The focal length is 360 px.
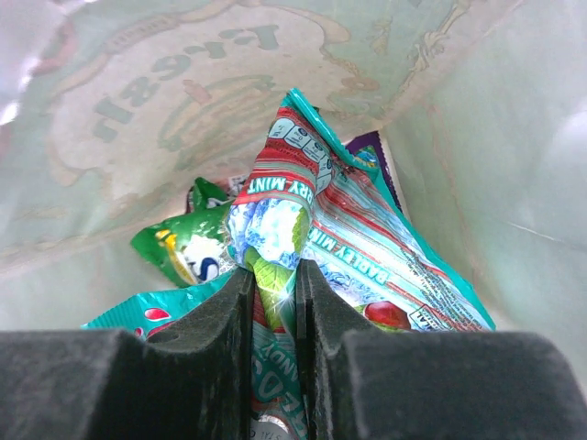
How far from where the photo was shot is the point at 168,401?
4.6 centimetres

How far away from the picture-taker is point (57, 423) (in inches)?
1.15

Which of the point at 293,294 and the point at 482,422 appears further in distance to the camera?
the point at 293,294

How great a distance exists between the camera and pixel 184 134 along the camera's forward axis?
180 millimetres

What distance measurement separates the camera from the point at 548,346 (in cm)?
3.4

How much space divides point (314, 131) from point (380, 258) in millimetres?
61

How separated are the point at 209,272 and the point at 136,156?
3.16 inches

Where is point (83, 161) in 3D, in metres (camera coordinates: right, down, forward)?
(-0.084, -0.024, 0.142)

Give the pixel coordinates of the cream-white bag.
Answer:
(138, 120)

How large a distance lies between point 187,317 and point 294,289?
0.04 m

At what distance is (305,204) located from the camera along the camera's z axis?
13.4 centimetres

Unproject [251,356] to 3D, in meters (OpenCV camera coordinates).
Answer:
(-0.014, 0.042, 0.112)

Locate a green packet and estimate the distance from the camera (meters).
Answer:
(184, 246), 0.215 meters

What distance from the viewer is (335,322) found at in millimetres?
83

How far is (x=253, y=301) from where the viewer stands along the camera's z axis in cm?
11.5

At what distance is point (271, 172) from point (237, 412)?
0.08 m

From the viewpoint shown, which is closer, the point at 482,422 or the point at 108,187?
the point at 482,422

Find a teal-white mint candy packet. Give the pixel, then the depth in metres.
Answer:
(316, 234), 0.155 metres

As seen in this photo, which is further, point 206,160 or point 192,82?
point 206,160

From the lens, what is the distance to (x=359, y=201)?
0.540ft
